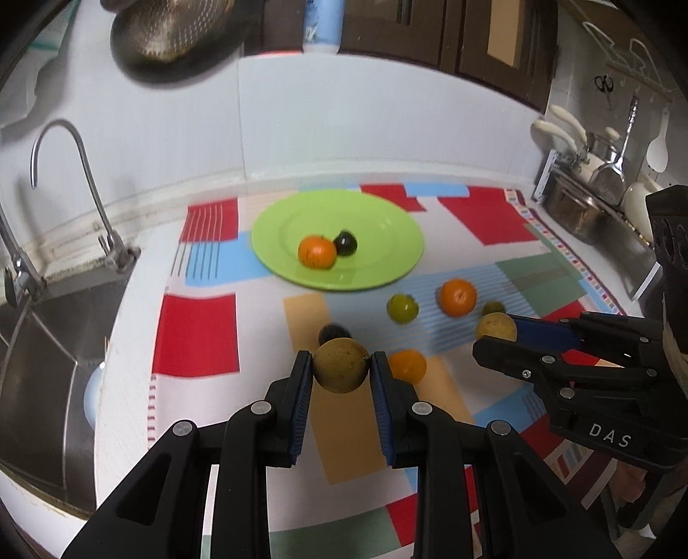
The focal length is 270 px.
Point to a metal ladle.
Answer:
(610, 183)

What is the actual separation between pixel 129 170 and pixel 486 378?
55.8 cm

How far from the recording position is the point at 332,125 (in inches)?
14.04

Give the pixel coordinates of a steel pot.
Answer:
[576, 214]

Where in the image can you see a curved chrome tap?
[89, 172]

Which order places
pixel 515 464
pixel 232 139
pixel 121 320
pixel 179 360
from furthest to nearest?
pixel 232 139 → pixel 121 320 → pixel 179 360 → pixel 515 464

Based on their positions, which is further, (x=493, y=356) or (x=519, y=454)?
(x=493, y=356)

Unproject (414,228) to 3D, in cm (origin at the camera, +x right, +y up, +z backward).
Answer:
(9.8, 8.4, -33.8)

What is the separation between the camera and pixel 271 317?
0.25 m

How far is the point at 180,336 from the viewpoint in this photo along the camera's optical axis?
21.4cm

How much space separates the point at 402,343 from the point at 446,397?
6.5 cm

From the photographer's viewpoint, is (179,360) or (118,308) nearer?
(179,360)

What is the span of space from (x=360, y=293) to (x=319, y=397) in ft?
0.40

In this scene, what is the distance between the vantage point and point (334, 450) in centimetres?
16.7

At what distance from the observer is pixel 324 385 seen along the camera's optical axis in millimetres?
110

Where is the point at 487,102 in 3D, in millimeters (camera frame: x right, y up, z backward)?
(290, 375, -360)

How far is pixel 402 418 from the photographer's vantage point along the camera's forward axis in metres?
0.07

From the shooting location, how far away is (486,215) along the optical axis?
0.43m

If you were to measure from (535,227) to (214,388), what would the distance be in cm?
61.4

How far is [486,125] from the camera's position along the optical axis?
15.81 inches

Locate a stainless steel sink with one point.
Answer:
[47, 344]
